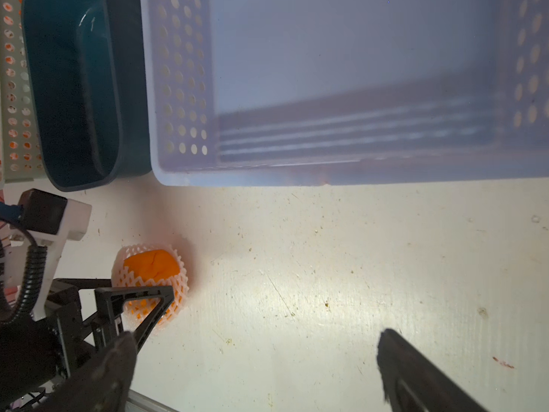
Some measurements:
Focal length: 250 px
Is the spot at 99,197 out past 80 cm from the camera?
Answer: no
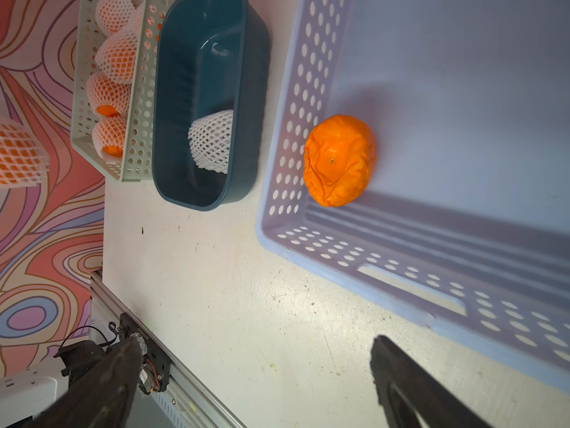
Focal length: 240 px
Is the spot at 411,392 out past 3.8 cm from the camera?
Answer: yes
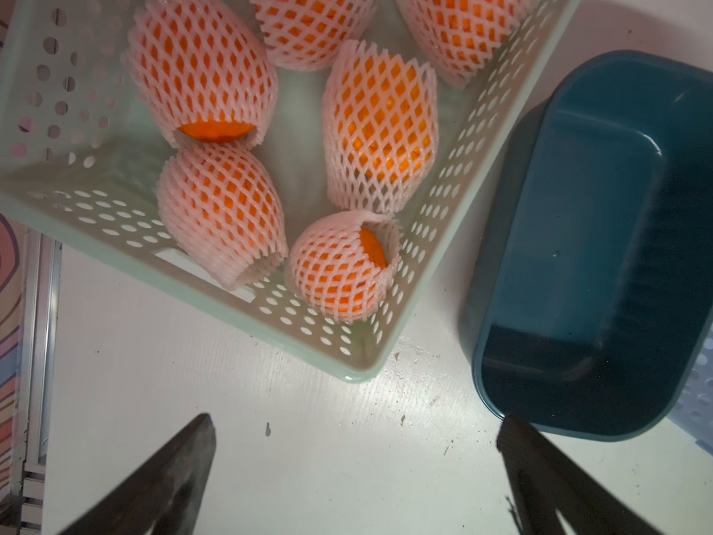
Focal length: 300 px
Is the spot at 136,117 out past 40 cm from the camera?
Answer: no
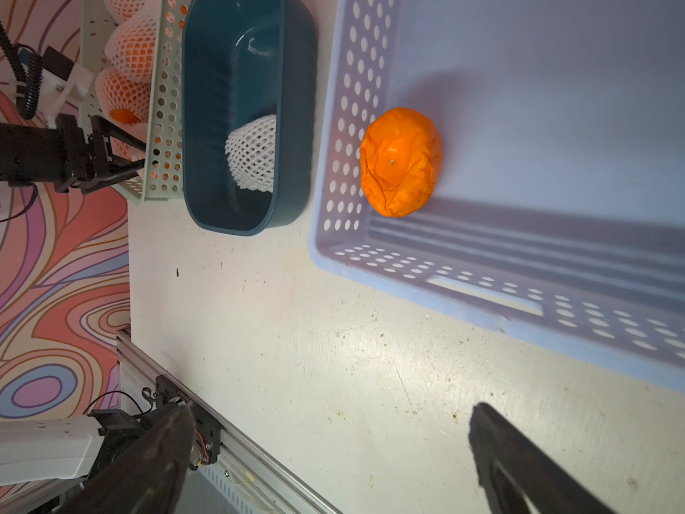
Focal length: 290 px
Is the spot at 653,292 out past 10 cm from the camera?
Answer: yes
